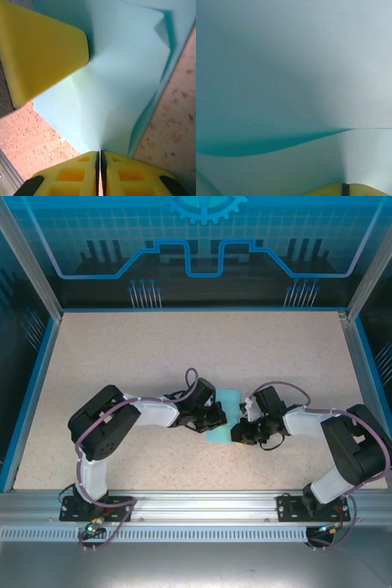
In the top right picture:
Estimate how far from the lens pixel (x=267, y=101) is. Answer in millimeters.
Its depth is about 70 millimeters.
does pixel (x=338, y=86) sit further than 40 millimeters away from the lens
Yes
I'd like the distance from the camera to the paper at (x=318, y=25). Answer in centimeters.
7.1 centimeters, roughly.
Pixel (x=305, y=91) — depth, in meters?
About 0.075 meters.
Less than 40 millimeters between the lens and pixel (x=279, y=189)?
No
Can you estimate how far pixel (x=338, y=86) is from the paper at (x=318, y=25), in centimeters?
It's about 1.8 centimeters.
